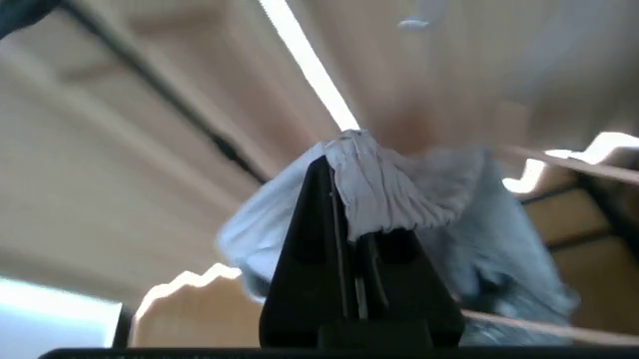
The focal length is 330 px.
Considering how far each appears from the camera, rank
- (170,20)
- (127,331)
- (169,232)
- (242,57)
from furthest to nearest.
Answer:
(127,331) → (169,232) → (242,57) → (170,20)

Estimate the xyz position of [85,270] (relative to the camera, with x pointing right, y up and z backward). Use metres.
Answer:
(-0.897, -0.360, -1.263)

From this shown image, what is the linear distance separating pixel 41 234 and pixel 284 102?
88.3cm

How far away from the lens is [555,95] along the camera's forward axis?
78.9cm

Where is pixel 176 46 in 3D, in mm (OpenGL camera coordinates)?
(-248, 237, -581)

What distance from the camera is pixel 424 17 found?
0.588m

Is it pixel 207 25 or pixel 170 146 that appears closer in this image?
pixel 207 25

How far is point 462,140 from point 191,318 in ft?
4.436

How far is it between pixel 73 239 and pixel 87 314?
1.939 feet

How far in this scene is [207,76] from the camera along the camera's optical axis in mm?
641

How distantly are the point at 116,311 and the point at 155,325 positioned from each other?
0.204 metres

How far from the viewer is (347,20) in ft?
1.902

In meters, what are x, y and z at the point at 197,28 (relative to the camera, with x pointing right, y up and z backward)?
(-0.213, 0.272, -0.586)

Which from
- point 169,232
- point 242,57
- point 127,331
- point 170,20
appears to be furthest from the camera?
point 127,331

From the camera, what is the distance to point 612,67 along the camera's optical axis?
2.406ft

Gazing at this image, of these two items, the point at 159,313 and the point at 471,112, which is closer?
the point at 471,112

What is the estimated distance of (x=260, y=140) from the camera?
79.8 cm

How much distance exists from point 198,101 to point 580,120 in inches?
38.67

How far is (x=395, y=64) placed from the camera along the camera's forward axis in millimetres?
665

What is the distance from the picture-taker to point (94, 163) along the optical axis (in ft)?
2.570

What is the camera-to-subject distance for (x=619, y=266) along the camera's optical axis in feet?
2.888

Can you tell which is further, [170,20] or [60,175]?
[60,175]

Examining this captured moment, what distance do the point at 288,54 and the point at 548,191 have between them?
945mm
